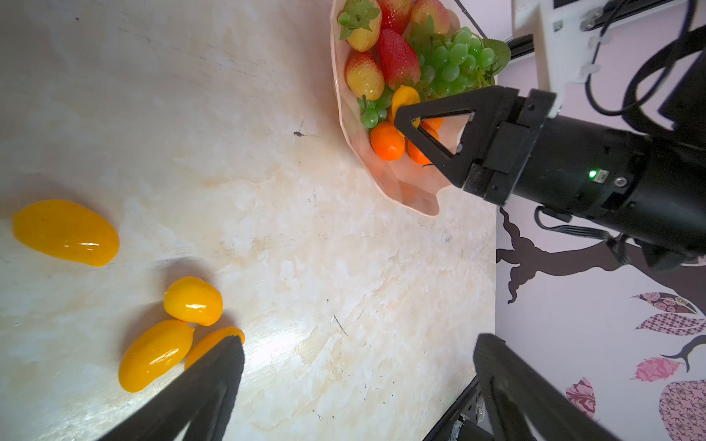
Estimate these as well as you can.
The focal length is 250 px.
**What is the distance between the strawberry at (398, 56) and the fruit bowl at (410, 182), measured point to point? Tell me briefly.**
Somewhere around 12.8cm.

**Grasp planning: width of the strawberry at (398, 56)? Tell me briefly.**
Looks like 3.5cm.

**Which has the larger depth value, the strawberry at (398, 56) or the fruit bowl at (410, 182)? Tell me briefly.**
The fruit bowl, I'd say.

